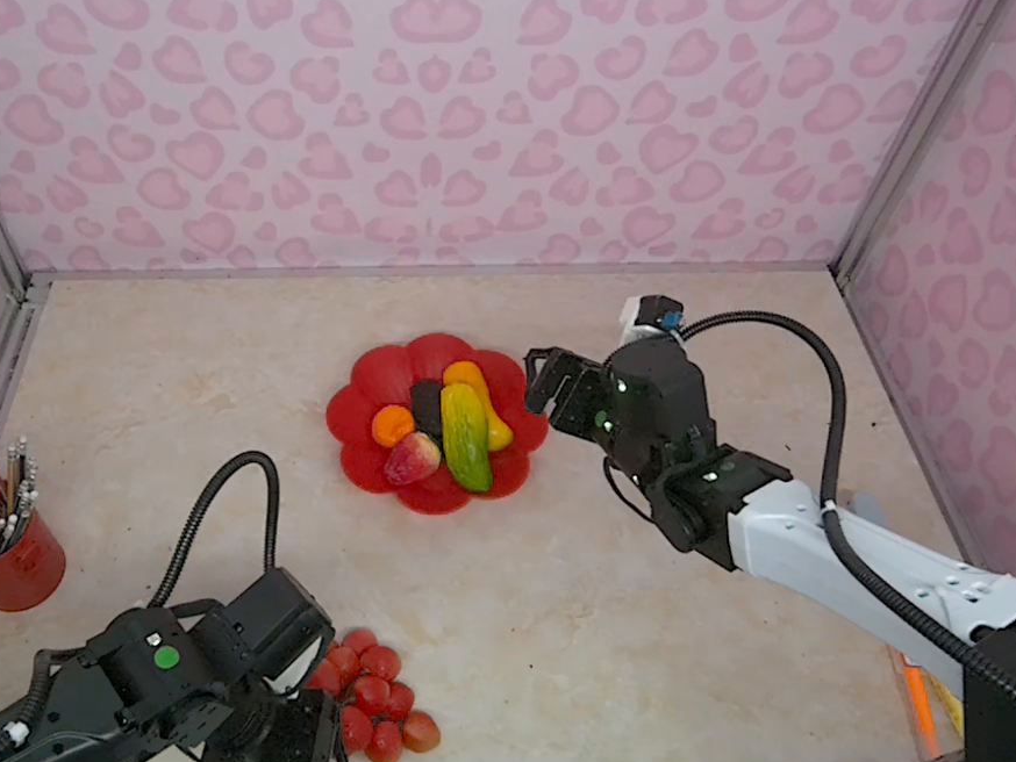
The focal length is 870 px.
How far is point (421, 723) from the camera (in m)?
0.83
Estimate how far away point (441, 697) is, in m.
0.86
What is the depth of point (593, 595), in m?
0.93
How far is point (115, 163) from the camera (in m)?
1.13
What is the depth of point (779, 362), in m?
1.14
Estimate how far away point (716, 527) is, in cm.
62.4
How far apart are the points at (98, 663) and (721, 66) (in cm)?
92.4
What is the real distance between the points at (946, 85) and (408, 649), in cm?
89.2
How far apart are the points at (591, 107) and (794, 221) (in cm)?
36.8
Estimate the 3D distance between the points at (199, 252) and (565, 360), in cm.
64.8
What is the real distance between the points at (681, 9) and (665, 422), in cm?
55.7
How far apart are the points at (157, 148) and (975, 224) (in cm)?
99.6
